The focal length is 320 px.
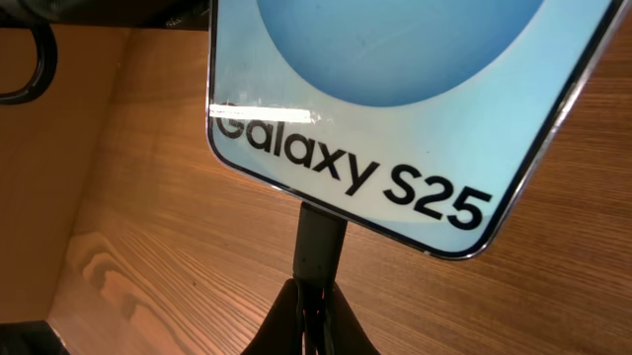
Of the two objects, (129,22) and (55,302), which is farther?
(55,302)

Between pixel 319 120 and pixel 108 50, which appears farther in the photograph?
pixel 108 50

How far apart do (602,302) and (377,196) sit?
0.827ft

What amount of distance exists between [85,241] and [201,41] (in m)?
0.497

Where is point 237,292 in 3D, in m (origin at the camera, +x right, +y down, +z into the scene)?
(-0.096, 0.147, 0.405)

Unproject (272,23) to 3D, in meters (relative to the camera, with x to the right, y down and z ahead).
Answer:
(-0.008, -0.032, 0.066)

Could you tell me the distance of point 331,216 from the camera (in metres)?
0.079

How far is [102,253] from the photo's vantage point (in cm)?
63.4

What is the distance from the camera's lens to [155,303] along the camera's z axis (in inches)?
19.79

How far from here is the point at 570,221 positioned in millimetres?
234

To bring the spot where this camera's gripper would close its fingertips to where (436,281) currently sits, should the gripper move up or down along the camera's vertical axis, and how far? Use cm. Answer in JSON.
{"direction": "down", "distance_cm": 5.6}

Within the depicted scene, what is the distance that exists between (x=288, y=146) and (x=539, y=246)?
0.830ft

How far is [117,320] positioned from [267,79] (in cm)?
65.4

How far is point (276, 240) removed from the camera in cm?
38.5

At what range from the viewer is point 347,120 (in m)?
0.063

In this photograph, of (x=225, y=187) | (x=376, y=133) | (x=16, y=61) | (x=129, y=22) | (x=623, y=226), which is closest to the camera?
(x=376, y=133)

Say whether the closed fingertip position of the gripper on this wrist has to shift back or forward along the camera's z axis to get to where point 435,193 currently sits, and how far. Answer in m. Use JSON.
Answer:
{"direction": "back", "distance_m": 0.036}

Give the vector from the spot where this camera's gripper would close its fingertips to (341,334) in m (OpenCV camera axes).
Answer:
(0.006, -0.004, -0.033)

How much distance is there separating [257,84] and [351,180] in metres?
0.030

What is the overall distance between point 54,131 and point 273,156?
831 mm

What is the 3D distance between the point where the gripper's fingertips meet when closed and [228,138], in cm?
5.1

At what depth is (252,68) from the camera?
70mm

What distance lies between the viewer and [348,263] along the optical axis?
1.074 feet

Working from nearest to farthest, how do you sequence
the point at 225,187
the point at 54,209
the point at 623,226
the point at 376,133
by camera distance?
the point at 376,133
the point at 623,226
the point at 225,187
the point at 54,209

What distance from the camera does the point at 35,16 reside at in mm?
66

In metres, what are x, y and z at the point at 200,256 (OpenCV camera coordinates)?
(-0.160, 0.115, 0.458)
